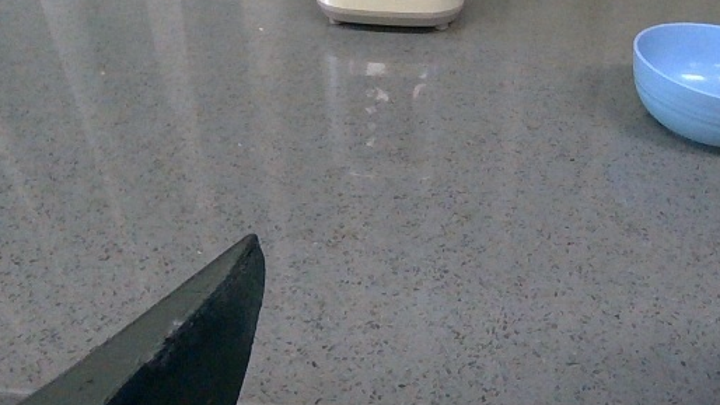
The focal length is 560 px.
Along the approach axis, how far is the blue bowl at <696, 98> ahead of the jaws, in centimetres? Roughly 25.0 cm.
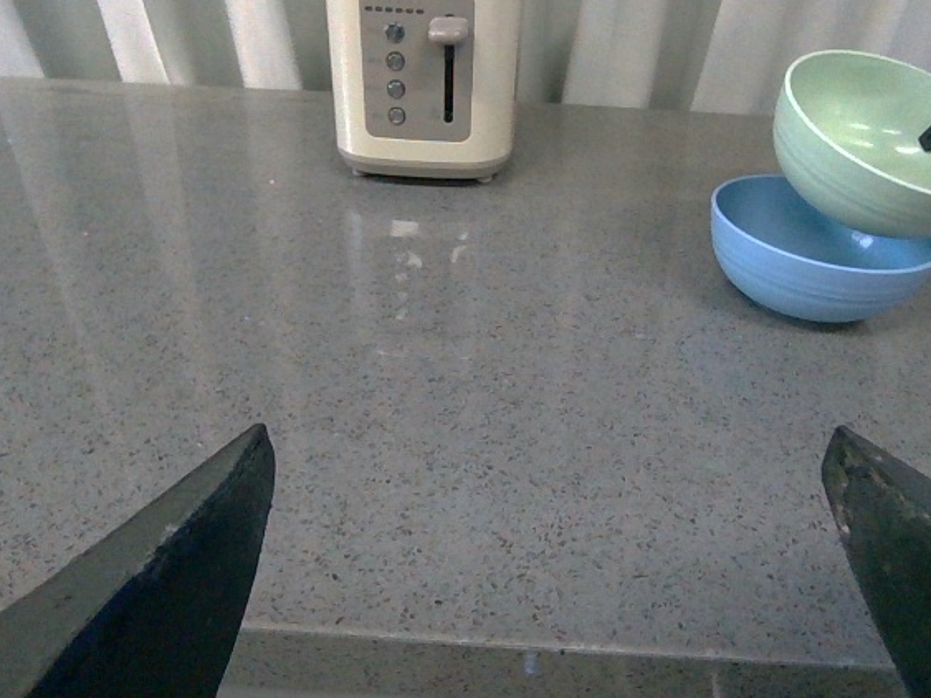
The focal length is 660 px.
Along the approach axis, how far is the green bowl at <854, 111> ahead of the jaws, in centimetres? Roughly 35.2 cm.
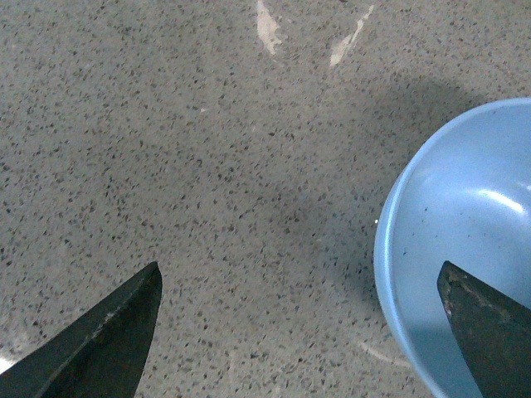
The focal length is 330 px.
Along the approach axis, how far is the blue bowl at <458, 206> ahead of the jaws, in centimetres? Roughly 7.7 cm.
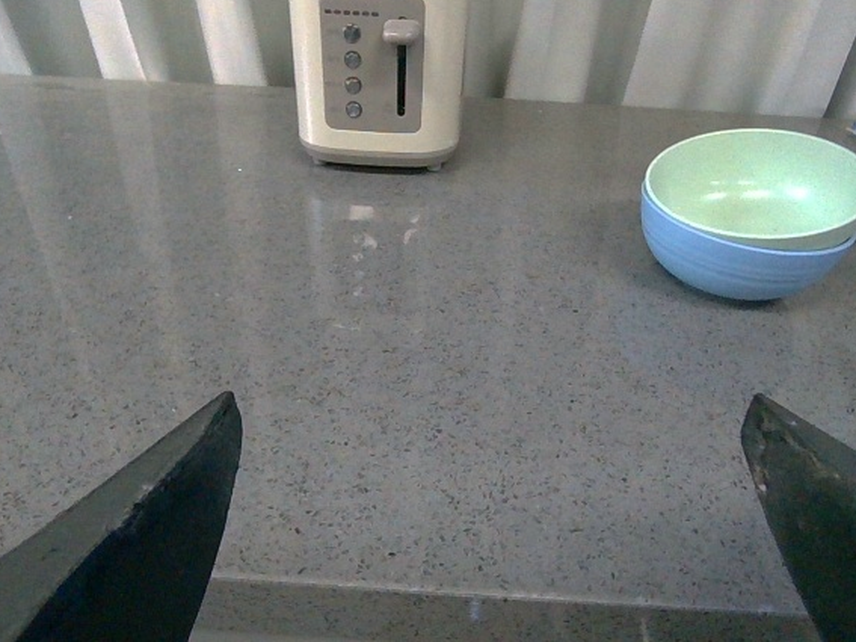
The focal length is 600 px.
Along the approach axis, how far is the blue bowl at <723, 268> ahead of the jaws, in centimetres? Roughly 24.8 cm.
